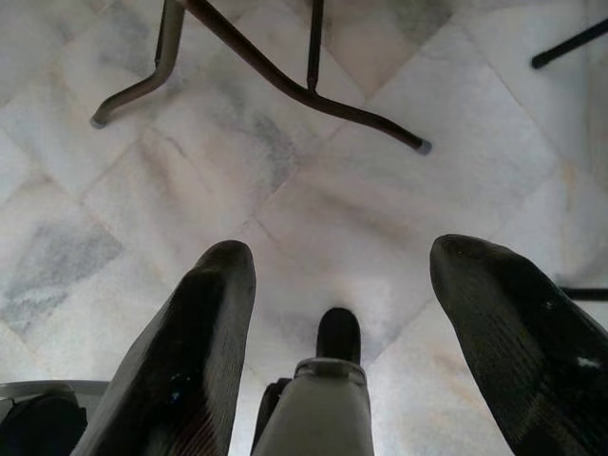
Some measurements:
what depth is the pale marble floor at x=313, y=210 at
Answer: ~0.659 metres
Estimate the camera's range to pixel x=42, y=257.
Answer: ~0.696 metres
Can you measure the pale marble floor at x=313, y=210 to pixel x=122, y=311?
Answer: ~0.376 metres
What's the depth of pixel x=122, y=311 in this frame?
Answer: ~0.663 metres
